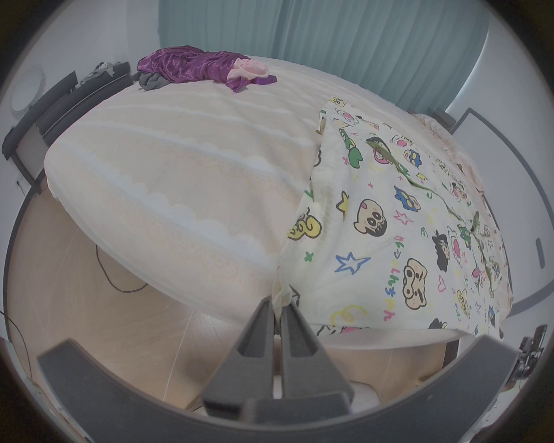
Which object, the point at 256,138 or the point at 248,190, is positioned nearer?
the point at 248,190

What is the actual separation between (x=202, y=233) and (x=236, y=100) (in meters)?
0.264

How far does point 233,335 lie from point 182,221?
46.1 centimetres

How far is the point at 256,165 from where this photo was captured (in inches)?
5.41

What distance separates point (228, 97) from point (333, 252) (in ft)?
1.045

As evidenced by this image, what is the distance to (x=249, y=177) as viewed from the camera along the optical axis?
12.9 centimetres

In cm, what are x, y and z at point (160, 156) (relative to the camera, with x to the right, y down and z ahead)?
(-12.3, -6.9, 12.7)

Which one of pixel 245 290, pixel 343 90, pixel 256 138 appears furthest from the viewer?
pixel 343 90

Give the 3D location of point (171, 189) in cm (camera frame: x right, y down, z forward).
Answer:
(-9.0, -2.7, 11.2)

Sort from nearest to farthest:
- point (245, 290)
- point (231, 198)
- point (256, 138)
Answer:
point (245, 290) → point (231, 198) → point (256, 138)

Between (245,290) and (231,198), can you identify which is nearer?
(245,290)

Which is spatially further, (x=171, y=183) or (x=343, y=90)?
(x=343, y=90)

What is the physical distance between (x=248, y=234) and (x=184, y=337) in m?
0.510

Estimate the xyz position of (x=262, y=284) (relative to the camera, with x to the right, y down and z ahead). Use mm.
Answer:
(-9, 42, 96)

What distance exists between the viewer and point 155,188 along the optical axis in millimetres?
110

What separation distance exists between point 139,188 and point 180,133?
90mm

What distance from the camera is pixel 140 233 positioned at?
0.098 m

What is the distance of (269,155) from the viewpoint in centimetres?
15.0

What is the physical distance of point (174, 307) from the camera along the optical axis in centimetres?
39.4

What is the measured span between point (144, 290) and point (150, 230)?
0.522 m

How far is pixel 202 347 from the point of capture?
348 mm

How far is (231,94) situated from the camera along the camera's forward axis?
24.0 cm

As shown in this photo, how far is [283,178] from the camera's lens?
0.135 meters
